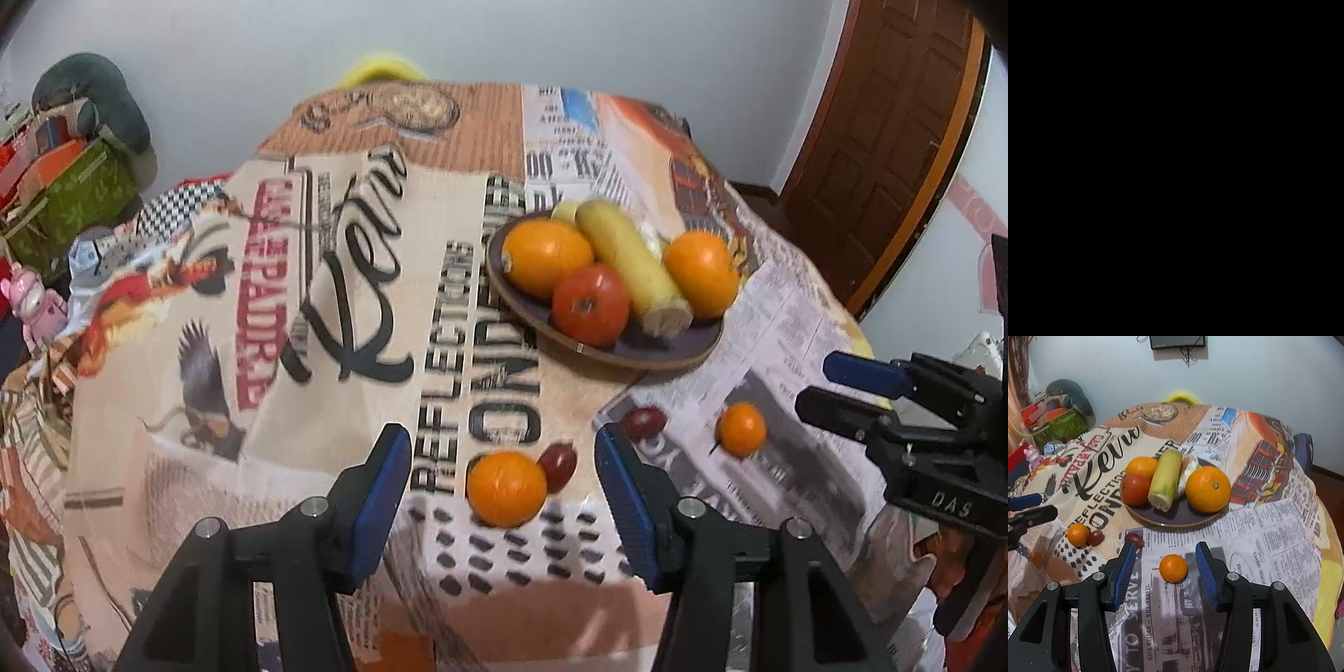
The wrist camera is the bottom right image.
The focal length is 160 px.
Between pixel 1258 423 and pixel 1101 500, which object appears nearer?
pixel 1101 500

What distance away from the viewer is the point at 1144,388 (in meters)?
1.071

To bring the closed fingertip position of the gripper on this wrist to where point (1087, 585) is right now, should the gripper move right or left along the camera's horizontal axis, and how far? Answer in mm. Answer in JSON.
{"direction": "left", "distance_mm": 34}

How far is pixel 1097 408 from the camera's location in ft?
4.058

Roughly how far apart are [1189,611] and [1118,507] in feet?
0.648

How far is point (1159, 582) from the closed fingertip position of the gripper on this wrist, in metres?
0.078

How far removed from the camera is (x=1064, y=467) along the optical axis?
0.334 m

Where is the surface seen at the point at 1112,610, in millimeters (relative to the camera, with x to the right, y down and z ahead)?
(-28, 49, 57)

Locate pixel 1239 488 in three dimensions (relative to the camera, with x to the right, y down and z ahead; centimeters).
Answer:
(11.9, -2.8, 28.3)

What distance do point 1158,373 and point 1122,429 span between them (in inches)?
37.31

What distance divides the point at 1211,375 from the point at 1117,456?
3.586 ft

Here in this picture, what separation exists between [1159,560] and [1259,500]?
0.654 feet

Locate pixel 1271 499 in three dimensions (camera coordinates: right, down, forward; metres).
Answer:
(0.177, -0.009, 0.259)

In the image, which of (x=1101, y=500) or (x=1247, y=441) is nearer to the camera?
(x=1101, y=500)

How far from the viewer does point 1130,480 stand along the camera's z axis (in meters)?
0.223

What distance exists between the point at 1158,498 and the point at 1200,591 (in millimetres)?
132

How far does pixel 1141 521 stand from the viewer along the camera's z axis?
24.8 cm

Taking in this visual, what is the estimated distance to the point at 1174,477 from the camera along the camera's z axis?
235mm

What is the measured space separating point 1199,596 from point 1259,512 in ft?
0.543

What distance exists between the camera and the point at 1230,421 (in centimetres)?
43.7

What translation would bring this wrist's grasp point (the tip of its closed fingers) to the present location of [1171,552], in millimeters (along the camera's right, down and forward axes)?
(2, 26, 79)

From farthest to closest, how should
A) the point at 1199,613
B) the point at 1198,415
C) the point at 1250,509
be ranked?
1. the point at 1198,415
2. the point at 1250,509
3. the point at 1199,613

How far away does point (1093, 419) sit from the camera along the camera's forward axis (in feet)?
4.392

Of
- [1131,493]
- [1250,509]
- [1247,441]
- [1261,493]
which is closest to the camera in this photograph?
[1131,493]

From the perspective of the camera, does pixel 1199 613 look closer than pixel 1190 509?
Yes

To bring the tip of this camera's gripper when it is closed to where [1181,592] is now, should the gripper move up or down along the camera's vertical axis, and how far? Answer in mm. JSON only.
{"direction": "down", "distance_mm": 68}

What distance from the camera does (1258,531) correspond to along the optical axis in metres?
0.222
